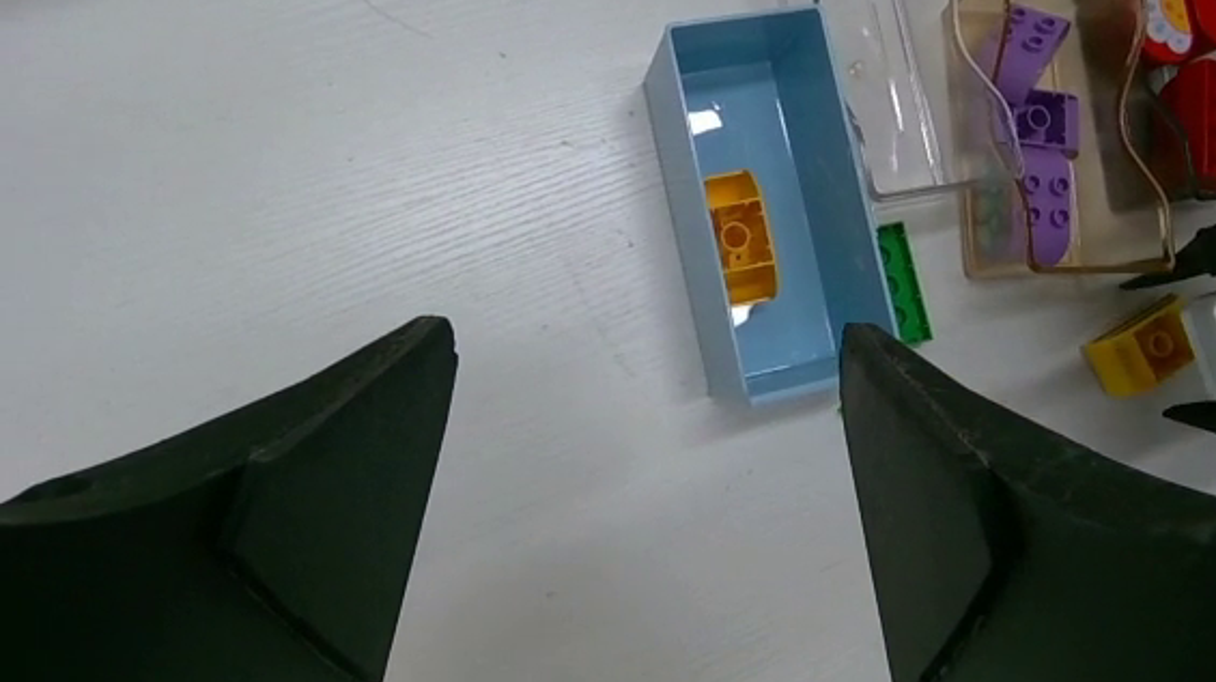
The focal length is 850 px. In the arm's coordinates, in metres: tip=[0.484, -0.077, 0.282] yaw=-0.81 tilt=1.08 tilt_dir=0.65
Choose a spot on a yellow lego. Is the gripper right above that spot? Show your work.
Yellow lego: at (1146, 349)
Going straight down, the gripper lands at: (552, 378)
Offset right in the image: about 0.312 m
Offset up in the image: about 0.017 m
Image right, in the arm's axes = (cos(yaw), sin(yaw)) = (cos(-0.81), sin(-0.81)) = (0.689, -0.724)
Image up, in the arm's axes = (-sin(yaw), cos(yaw)) = (0.724, 0.689)
Move = offset right * image right + offset up * image up = 0.312 * (0.689, -0.724) + 0.017 * (0.724, 0.689) = (0.227, -0.214) m
New position = tip + move = (0.484, -0.077) + (0.227, -0.214) = (0.711, -0.291) m
Distance to move = sqrt(0.227^2 + (-0.214)^2) = 0.312 m
Lined up (within 0.02 m)? 0.312 >= 0.02, so no
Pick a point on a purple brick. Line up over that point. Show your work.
Purple brick: at (1049, 117)
Going straight down, the gripper lands at: (552, 378)
Offset right in the image: about 0.257 m
Offset up in the image: about 0.139 m
Image right, in the arm's axes = (cos(yaw), sin(yaw)) = (cos(-0.81), sin(-0.81)) = (0.689, -0.724)
Image up, in the arm's axes = (-sin(yaw), cos(yaw)) = (0.724, 0.689)
Move = offset right * image right + offset up * image up = 0.257 * (0.689, -0.724) + 0.139 * (0.724, 0.689) = (0.278, -0.090) m
New position = tip + move = (0.484, -0.077) + (0.278, -0.090) = (0.762, -0.167) m
Distance to move = sqrt(0.278^2 + (-0.090)^2) = 0.292 m
Lined up before moving (within 0.02 m)? 0.292 >= 0.02, so no
